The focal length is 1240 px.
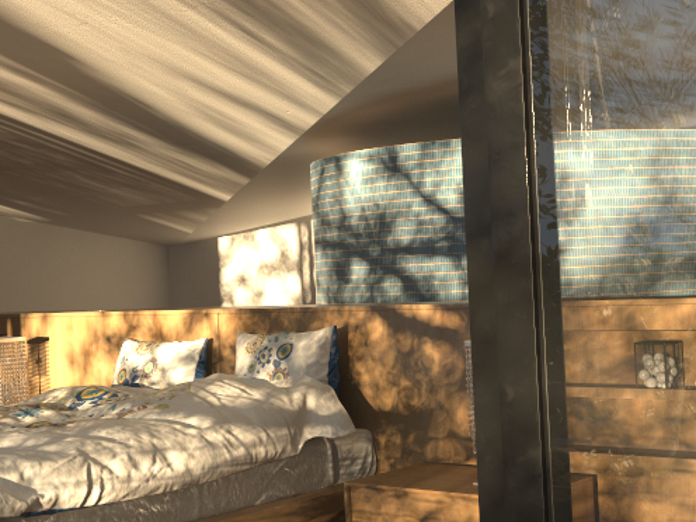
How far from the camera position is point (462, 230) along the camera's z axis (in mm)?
5907

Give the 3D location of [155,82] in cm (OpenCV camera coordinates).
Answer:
(-91, -85, 589)

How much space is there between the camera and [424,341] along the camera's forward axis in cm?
500

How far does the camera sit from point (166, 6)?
15.7 ft

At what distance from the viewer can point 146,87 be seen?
600 cm

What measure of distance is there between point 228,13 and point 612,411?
3825 millimetres

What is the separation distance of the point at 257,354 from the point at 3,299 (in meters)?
5.59

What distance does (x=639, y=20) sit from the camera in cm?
119

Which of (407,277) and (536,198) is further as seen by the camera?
(407,277)

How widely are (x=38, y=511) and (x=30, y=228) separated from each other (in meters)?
6.98

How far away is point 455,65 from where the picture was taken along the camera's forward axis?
219 inches

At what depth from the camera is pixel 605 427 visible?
1.23m

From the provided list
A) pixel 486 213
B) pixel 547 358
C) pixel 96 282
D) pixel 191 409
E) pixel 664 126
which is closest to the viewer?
pixel 664 126

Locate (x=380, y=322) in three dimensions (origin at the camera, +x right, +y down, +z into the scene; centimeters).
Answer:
(14, 25, 515)

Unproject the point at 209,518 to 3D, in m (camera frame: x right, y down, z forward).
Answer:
(-0.49, 0.91, 4.43)

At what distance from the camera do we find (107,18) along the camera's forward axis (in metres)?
4.97

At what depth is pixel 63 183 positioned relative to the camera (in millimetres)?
8686

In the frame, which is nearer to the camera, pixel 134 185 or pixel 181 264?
pixel 134 185

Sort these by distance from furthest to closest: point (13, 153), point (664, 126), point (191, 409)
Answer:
point (13, 153) → point (191, 409) → point (664, 126)

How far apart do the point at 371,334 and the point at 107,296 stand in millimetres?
6349

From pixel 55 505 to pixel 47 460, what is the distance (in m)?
0.16

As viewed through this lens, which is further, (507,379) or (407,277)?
(407,277)

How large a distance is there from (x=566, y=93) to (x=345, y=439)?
3.90 m
